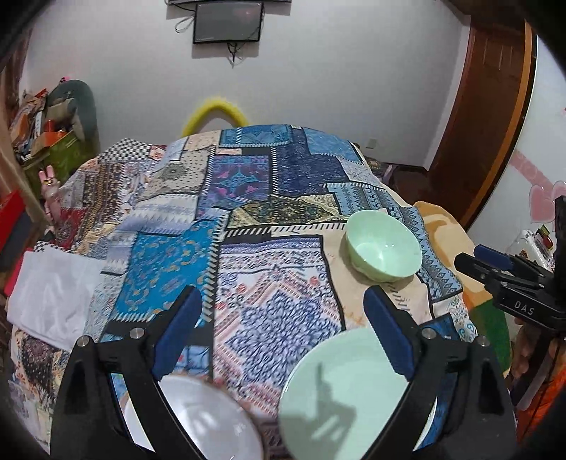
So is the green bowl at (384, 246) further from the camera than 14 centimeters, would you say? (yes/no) yes
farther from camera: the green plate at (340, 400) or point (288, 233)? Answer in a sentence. Looking at the green plate at (340, 400) and point (288, 233), the one further back is point (288, 233).
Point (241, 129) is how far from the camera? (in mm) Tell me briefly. Point (241, 129) is at a depth of 697 millimeters.
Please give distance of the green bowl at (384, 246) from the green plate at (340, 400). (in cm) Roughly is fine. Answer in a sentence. The segment joining the green bowl at (384, 246) and the green plate at (340, 400) has a length of 26 centimeters.
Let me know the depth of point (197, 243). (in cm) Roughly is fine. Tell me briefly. Point (197, 243) appears at a camera distance of 34 centimeters.
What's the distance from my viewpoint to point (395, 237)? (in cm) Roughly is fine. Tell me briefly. Point (395, 237) has a depth from the camera of 35 centimeters.
